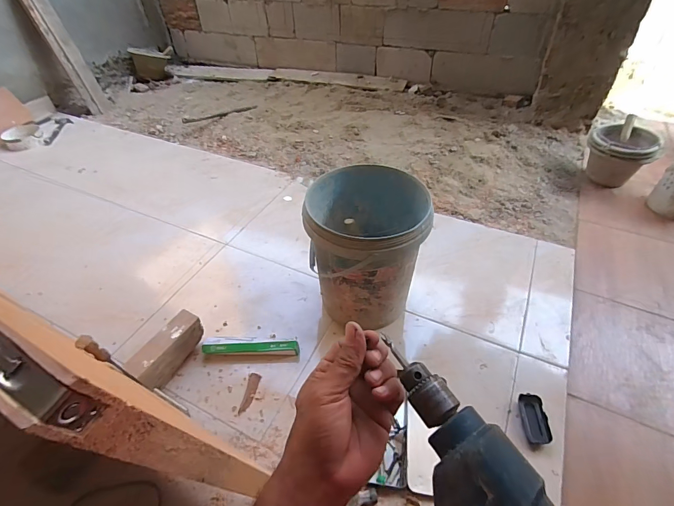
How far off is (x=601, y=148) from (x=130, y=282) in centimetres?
185.6

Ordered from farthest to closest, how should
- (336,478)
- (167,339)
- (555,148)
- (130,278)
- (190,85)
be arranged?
(190,85)
(555,148)
(130,278)
(167,339)
(336,478)

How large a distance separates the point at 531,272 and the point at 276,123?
141.1 cm

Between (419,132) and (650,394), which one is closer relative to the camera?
(650,394)

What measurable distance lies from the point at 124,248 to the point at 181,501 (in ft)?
2.821

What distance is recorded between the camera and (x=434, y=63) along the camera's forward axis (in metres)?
2.170

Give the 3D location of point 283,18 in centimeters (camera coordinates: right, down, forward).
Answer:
(-34.1, -148.0, 229.3)

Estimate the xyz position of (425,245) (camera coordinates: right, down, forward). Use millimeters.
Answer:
(314, -28, 1282)

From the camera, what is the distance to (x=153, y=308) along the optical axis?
1.120 metres

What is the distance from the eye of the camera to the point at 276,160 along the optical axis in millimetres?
1696

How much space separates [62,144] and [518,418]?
225.9 centimetres

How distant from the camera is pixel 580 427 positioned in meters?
0.845

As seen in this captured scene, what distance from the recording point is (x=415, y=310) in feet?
3.524

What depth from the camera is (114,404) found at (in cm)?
25.2

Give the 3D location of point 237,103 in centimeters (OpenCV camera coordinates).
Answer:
(-57.0, -85.8, 208.8)

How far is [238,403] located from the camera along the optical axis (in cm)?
89.3

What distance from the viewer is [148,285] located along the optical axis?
46.59 inches

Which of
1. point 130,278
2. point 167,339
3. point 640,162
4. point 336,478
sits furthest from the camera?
point 640,162

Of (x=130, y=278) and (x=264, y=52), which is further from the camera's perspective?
(x=264, y=52)

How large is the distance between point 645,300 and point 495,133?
997 millimetres

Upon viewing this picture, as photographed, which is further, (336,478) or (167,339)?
(167,339)

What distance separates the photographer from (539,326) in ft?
3.343

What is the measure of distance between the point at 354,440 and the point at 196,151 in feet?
5.488
